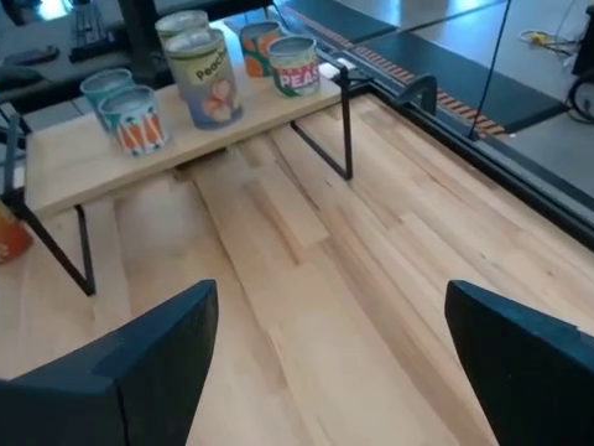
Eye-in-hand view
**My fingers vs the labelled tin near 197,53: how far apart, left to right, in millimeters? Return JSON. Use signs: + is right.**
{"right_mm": -124}

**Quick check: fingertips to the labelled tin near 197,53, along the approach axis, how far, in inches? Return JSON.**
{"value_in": 14.9}

